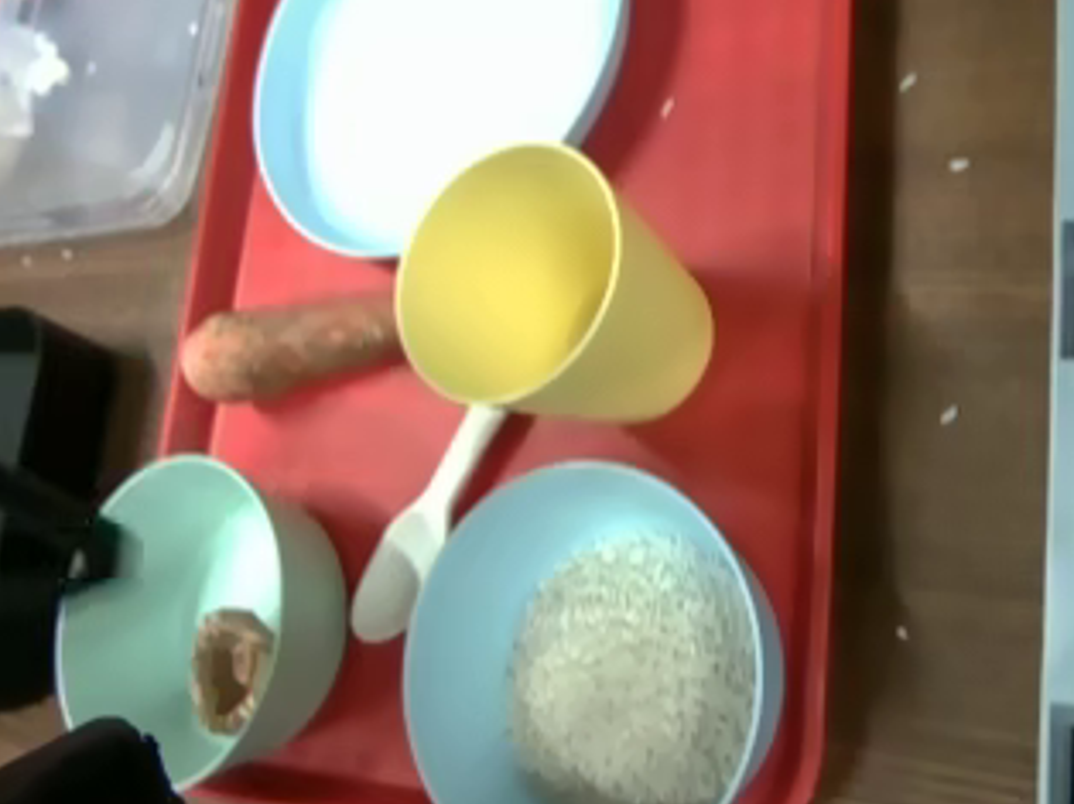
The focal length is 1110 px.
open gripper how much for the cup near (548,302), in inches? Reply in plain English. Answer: Something like 3.7 inches.
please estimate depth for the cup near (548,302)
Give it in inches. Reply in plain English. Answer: Approximately 14.1 inches.
